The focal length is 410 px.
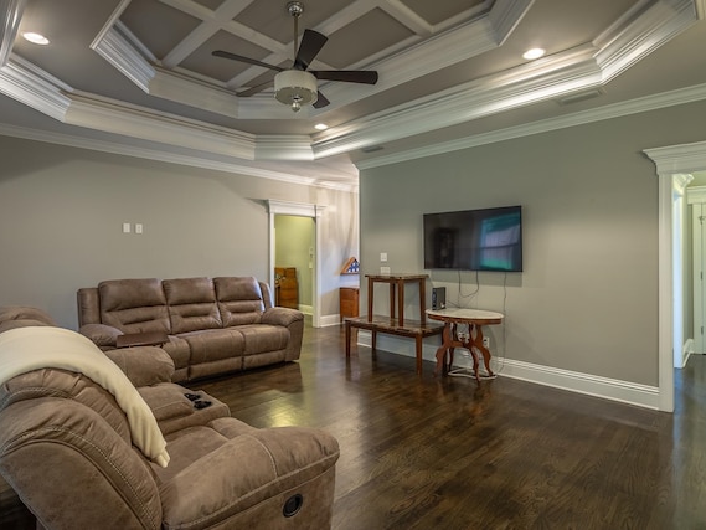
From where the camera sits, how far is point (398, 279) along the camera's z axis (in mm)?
4755

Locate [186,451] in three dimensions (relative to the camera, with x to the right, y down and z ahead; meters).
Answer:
(-0.73, 0.82, 1.84)

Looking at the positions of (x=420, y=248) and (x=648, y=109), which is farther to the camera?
(x=420, y=248)

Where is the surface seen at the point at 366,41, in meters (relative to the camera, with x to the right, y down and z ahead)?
(0.12, -1.86, 3.38)

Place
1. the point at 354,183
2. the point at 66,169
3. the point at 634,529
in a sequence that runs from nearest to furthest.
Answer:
the point at 634,529
the point at 66,169
the point at 354,183

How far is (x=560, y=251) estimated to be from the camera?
3915 mm

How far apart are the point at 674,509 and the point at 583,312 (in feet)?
6.52

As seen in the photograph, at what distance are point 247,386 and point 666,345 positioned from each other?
3829 mm

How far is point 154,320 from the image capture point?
183 inches

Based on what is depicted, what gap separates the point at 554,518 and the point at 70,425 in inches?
84.7

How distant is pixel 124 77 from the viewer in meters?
3.65

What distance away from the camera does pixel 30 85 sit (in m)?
3.62

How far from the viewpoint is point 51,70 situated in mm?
3568

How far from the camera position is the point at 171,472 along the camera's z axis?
1.69 metres

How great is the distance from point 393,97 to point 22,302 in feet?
14.6

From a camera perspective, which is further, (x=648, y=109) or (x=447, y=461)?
(x=648, y=109)

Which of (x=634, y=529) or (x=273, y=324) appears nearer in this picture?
(x=634, y=529)

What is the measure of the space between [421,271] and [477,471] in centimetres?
295

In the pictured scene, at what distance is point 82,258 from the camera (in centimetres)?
486

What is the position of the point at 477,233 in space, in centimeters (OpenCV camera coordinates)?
(138, -35, 448)

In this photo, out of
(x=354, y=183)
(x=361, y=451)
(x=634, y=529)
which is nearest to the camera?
(x=634, y=529)

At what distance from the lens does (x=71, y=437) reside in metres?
0.99

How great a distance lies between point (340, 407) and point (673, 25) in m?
3.58
